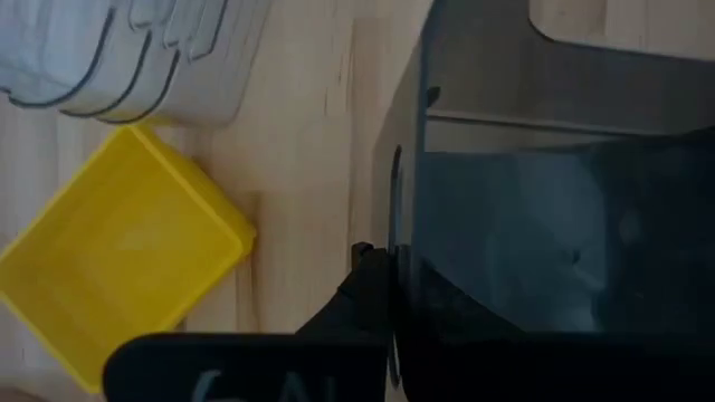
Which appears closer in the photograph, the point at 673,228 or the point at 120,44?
the point at 120,44

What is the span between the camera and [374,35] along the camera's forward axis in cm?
29.1

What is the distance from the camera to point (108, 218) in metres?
0.304

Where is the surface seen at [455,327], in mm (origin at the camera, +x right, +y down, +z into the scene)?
(16, 21, 61)

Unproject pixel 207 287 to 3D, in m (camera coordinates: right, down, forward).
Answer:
(-0.107, 0.058, 0.251)

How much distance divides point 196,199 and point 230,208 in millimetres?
46

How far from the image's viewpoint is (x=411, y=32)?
11.37 inches

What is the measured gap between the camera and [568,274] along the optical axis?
0.230 m

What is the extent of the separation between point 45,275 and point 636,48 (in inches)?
19.43

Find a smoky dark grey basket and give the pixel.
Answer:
(536, 212)

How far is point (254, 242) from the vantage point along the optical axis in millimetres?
305

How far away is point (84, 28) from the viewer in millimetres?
149

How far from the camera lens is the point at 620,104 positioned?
20.4 cm

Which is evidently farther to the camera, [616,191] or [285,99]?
[285,99]

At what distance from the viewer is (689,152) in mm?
240

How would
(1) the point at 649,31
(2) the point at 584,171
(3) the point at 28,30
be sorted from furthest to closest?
(1) the point at 649,31 → (2) the point at 584,171 → (3) the point at 28,30

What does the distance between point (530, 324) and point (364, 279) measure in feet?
0.609

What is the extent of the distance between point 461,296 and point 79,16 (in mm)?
184
